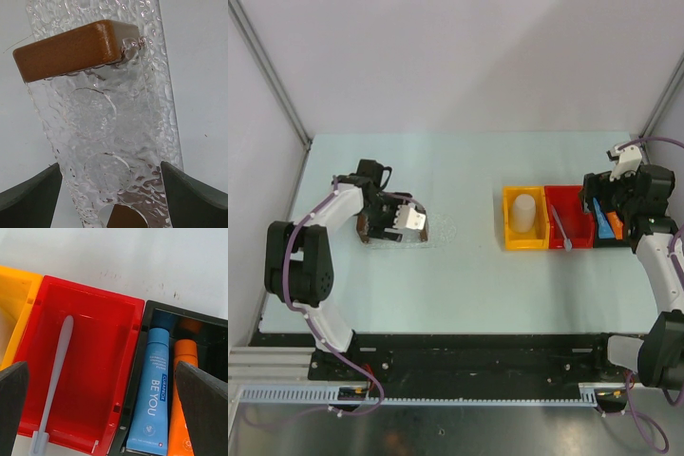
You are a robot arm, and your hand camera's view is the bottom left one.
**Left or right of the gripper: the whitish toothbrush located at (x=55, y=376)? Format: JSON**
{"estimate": "left"}

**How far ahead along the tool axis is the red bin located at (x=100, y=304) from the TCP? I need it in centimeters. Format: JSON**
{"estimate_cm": 14.7}

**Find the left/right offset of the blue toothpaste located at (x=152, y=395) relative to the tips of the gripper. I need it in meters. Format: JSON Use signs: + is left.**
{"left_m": -0.058}

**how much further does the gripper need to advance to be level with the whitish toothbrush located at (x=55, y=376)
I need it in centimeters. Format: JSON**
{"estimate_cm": 7.8}

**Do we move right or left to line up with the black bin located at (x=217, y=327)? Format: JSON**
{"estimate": "right"}

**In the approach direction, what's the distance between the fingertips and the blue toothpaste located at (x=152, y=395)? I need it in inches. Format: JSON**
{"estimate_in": 2.1}

